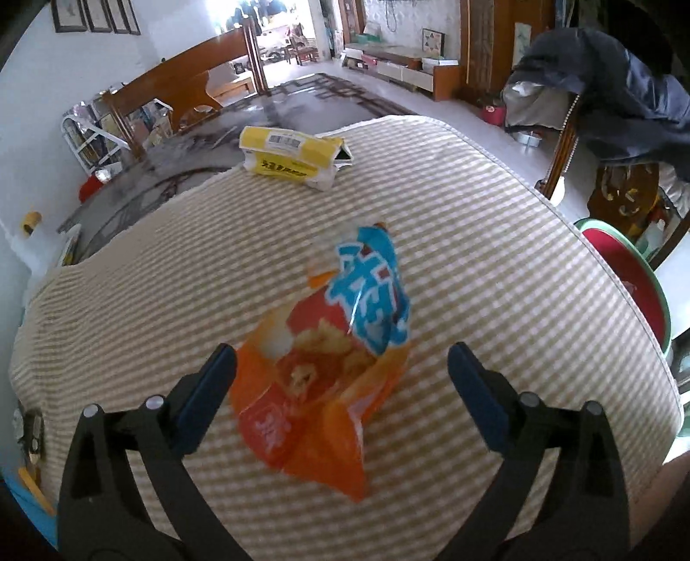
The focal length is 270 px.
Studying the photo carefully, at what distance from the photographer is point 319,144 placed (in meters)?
0.22

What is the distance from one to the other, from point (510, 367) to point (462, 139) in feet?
0.84

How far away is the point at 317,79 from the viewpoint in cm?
48.5

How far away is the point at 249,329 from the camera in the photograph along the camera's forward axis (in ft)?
0.56

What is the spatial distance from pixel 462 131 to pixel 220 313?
6.732 feet

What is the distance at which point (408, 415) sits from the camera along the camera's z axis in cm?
12.9

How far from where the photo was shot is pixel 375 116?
328 mm

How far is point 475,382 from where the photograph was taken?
8.0cm

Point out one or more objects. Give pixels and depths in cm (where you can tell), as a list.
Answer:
- bin [634,276]
- checked tablecloth [496,225]: 19.1 cm
- dark jacket [613,99]
- yellow packet [293,158]: 23.6 cm

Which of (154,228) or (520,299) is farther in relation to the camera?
(154,228)

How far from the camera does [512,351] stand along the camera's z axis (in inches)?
5.39

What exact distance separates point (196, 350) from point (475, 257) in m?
0.22

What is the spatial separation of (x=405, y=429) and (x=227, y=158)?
370 mm

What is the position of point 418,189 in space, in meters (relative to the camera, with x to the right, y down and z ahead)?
(0.068, -0.073, 0.225)

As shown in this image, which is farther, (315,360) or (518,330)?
(518,330)

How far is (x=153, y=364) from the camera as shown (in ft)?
0.54

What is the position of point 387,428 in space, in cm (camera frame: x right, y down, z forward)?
(2.5, 8.7, 12.7)

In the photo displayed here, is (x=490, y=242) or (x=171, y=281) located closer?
(x=490, y=242)
